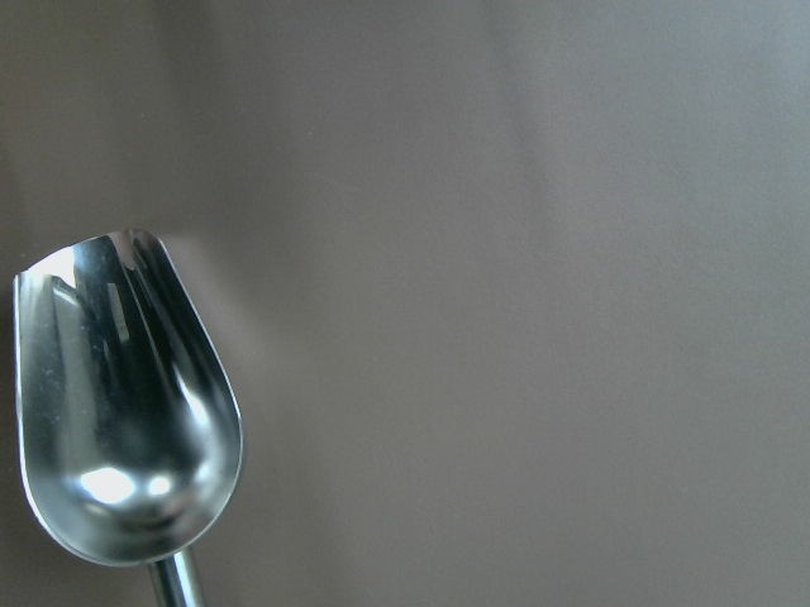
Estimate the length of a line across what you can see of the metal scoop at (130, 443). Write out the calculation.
Physical size ≈ 14.9 cm
Edges: (117, 232), (138, 564)
Size in pixels = √((138 − 117)² + (564 − 232)²) = 333 px
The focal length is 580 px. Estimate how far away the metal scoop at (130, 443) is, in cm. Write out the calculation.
Distance = focal length × physical size ÷ size in pixels = 580 × 14.9 ÷ 333 = 26.0 cm
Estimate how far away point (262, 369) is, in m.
0.289
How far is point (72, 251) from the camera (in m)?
0.271
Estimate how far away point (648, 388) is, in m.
0.294
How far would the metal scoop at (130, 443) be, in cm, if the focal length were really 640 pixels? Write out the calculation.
Distance = focal length × physical size ÷ size in pixels = 640 × 14.9 ÷ 333 = 28.6 cm
